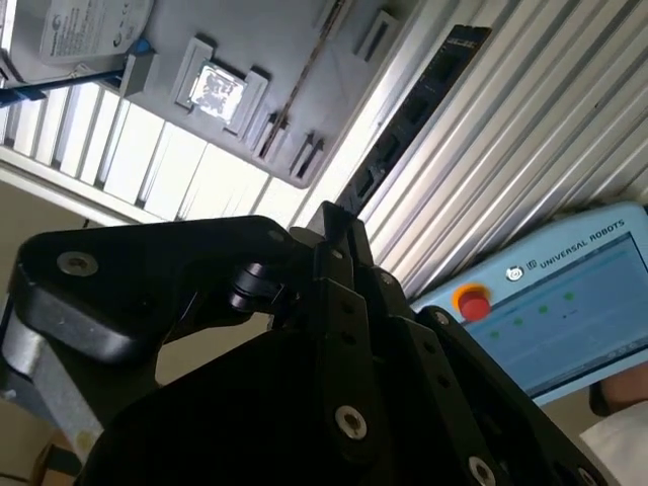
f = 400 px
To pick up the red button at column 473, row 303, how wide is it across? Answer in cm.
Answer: Somewhere near 2.8 centimeters.
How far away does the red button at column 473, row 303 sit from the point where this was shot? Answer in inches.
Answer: The red button at column 473, row 303 sits about 15.1 inches away.
